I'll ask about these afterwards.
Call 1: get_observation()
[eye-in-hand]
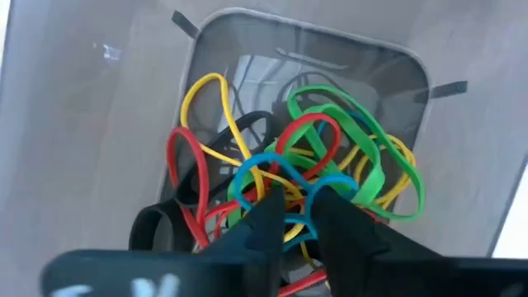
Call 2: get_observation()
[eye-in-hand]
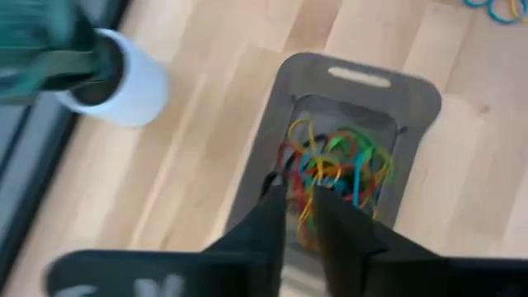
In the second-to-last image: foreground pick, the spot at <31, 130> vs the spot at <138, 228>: the spot at <138, 228>
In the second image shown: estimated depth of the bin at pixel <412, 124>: 10.3 inches
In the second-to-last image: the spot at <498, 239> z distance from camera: 5.2 inches
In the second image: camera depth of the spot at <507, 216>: 10.3 inches
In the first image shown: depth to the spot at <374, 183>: 4.3 inches
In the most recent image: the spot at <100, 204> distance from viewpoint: 13.7 inches
